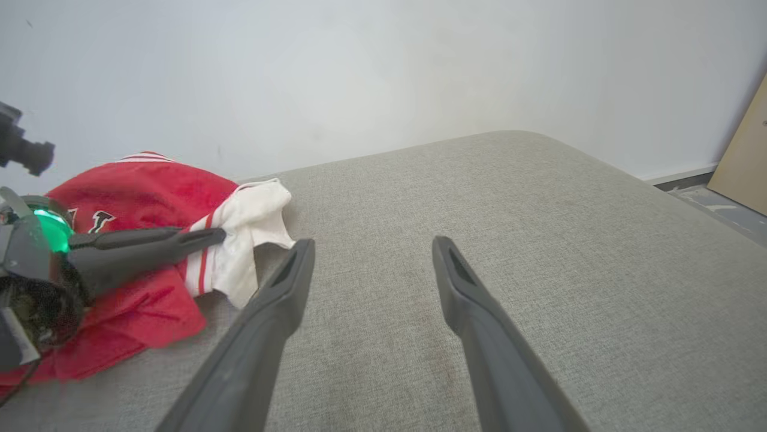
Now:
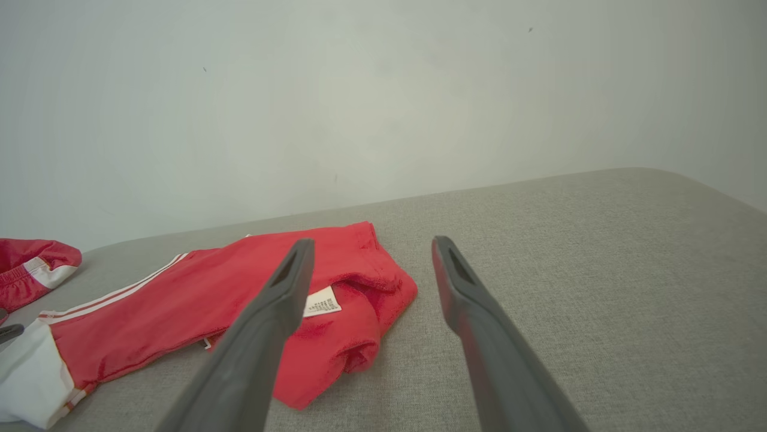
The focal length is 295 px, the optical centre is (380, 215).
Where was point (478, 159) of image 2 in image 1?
[372, 127]
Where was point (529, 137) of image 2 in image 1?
[419, 104]
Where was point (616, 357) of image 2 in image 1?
hidden
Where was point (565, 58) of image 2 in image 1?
[446, 23]
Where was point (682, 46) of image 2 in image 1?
[548, 15]
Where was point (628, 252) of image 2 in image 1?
[486, 205]
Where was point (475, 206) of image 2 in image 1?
[358, 173]
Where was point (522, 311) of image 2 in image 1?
[383, 270]
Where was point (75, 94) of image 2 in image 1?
out of view
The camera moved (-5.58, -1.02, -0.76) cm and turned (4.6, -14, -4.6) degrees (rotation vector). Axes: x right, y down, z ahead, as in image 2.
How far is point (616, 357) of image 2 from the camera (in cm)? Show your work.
Match in image 1: hidden, so can't triangulate
Depth by eye ≈ 17.9 cm
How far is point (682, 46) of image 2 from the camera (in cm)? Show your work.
Match in image 1: (548, 15)
Lens distortion: too large to triangulate
Depth by eye ≈ 45.8 cm
